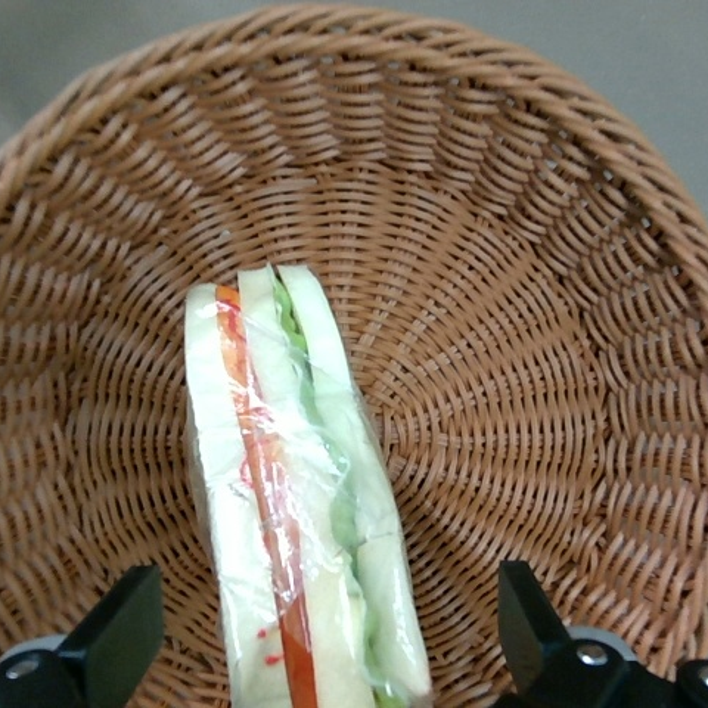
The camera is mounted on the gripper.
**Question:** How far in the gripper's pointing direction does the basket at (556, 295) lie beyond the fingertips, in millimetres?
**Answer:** About 86 millimetres, forward only.

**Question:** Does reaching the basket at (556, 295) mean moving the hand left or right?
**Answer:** Right, as far as I can tell.

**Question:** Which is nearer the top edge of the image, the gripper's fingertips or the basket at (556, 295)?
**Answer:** The basket at (556, 295) is closer to the top edge than the gripper's fingertips.

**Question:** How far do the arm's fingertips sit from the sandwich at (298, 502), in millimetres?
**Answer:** I estimate 23 millimetres.

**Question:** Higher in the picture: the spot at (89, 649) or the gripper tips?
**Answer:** In the picture, the gripper tips appear higher than the spot at (89, 649).

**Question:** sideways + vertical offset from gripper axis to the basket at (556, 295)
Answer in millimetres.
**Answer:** Move the gripper 91 millimetres right and 67 millimetres up.

